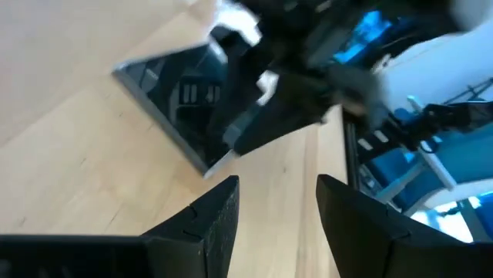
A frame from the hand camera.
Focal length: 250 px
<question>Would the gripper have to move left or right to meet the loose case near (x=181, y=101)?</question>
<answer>left</answer>
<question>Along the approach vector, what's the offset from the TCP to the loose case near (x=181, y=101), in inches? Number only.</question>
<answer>5.9</answer>
